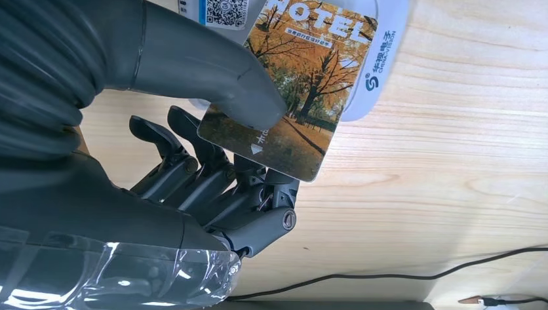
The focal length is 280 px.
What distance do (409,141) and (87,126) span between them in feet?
0.864

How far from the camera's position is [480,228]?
12.28 inches

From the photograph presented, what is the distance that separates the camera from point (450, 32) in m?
0.183

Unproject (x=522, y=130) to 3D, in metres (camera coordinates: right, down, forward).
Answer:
(0.208, -0.020, 0.234)

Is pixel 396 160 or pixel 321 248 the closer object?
pixel 396 160

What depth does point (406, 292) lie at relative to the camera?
38.9cm

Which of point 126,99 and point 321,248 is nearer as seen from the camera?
point 126,99

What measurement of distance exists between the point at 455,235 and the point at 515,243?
3.29 inches

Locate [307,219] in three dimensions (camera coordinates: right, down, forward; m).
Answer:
(0.035, 0.066, 0.287)

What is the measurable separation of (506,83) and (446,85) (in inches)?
1.83

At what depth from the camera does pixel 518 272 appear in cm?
37.2

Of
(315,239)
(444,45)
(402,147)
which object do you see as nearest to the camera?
(444,45)

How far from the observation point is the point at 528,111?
0.224 m

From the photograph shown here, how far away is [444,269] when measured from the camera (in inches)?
14.14

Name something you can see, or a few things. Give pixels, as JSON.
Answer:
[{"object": "card", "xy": [305, 83]}, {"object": "white rounded reader", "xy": [383, 56]}]

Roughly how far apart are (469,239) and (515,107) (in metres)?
0.174

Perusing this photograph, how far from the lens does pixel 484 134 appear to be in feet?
0.769

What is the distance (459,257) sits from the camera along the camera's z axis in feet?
1.128
